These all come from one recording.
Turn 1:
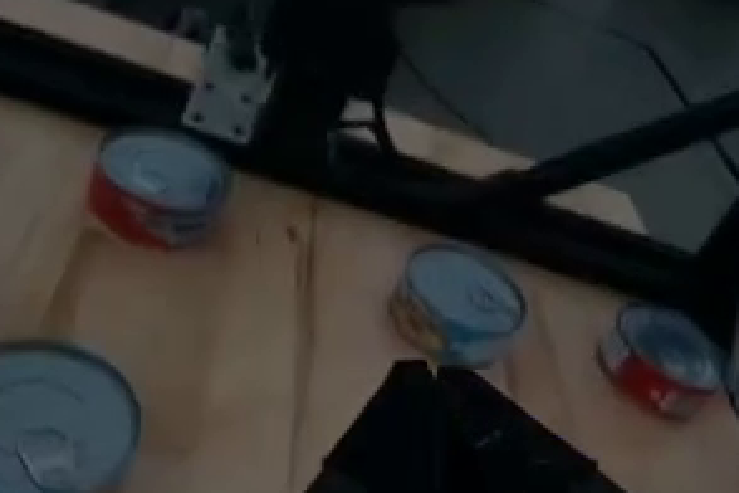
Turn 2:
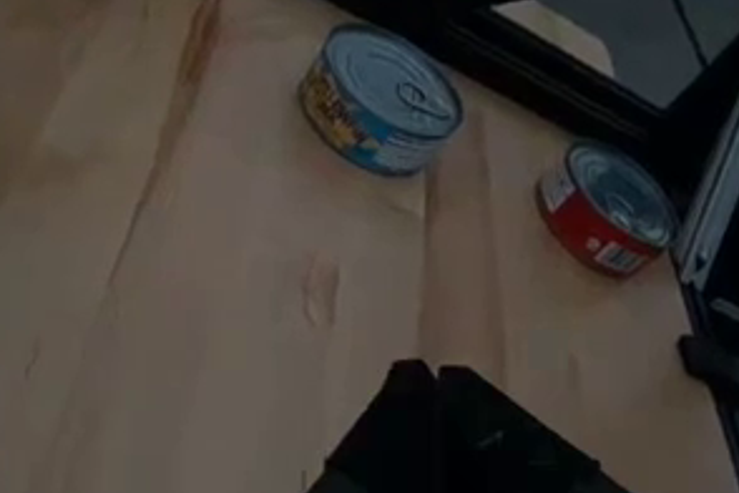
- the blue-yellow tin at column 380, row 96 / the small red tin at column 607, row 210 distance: 15.1cm
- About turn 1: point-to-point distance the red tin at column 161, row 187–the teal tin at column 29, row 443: 20.6cm
